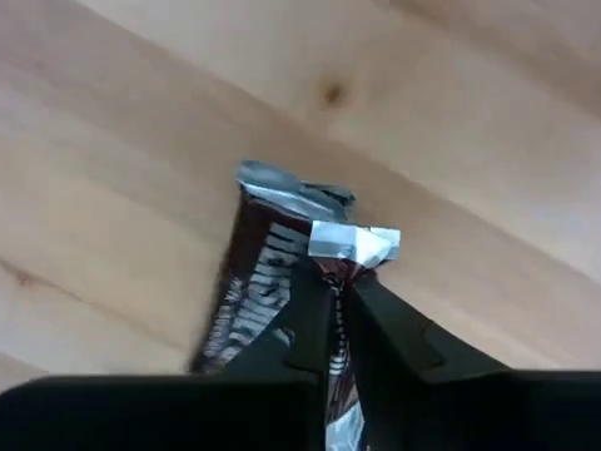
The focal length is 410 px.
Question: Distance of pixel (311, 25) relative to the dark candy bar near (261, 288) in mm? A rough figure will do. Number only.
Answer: 71

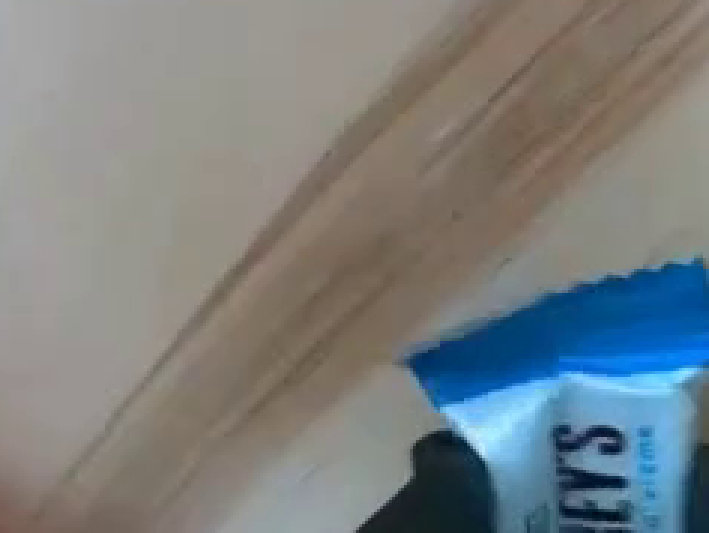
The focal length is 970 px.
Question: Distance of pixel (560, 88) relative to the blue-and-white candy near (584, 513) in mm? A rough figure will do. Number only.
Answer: 45

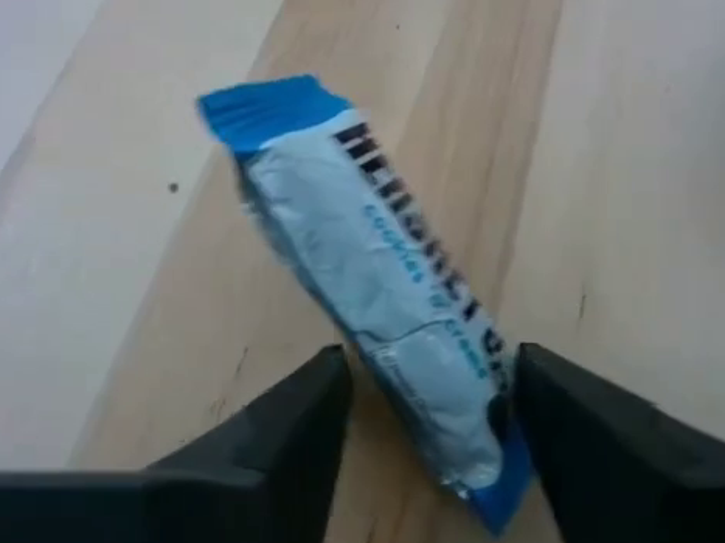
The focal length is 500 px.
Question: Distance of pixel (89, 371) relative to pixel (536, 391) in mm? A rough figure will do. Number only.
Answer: 83

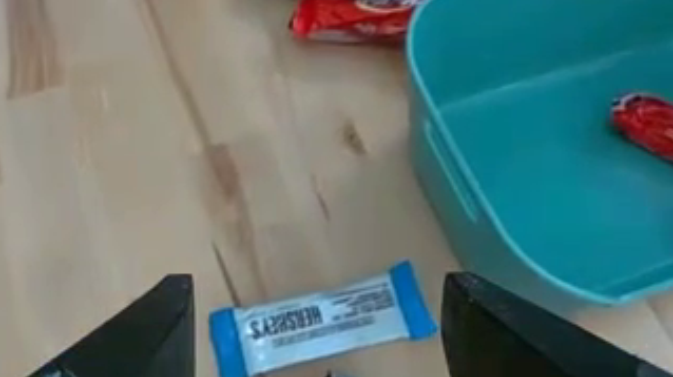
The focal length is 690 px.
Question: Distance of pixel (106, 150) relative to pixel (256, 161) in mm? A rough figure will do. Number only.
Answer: 76

